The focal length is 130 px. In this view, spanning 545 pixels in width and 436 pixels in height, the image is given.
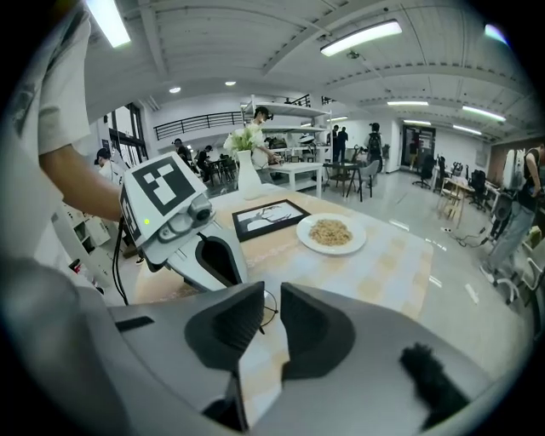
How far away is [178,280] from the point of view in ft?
0.653

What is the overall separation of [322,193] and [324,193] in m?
0.039

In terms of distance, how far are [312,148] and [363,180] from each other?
50.00 inches

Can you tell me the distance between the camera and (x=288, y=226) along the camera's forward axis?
327 mm

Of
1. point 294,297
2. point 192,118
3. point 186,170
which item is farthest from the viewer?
point 192,118

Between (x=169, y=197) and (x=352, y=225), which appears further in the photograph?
(x=352, y=225)

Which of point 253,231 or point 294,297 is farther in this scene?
point 253,231

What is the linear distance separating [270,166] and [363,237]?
1938 millimetres

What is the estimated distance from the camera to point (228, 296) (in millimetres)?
75

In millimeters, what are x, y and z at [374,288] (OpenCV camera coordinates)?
(146, 104, 148)

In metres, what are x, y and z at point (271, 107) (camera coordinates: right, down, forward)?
(-0.081, -2.026, 1.902)

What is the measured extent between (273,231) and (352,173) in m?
2.743

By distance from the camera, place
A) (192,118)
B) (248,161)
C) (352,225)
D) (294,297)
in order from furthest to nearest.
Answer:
(192,118) > (248,161) > (352,225) > (294,297)

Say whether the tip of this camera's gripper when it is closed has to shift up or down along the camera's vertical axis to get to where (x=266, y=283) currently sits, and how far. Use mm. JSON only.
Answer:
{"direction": "down", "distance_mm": 50}

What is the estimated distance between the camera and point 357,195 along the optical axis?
253.8cm

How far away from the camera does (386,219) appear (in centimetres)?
163.9

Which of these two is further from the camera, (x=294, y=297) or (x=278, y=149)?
(x=278, y=149)

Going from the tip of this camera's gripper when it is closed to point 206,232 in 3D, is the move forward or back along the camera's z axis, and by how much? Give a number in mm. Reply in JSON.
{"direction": "forward", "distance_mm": 49}

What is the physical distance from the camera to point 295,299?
0.081 m

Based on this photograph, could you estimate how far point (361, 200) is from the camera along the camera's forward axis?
87.65 inches

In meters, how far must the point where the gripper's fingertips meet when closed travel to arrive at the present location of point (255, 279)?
0.106

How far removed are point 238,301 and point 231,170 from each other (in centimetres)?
443.0

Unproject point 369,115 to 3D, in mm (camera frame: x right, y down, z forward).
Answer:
(3440, -3803, 3293)

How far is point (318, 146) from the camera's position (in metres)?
2.623

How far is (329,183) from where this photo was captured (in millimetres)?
3219

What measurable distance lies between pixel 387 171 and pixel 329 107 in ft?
11.488

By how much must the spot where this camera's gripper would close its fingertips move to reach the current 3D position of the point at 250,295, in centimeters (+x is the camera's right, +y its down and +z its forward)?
(-1.1, 0.3, -2.2)
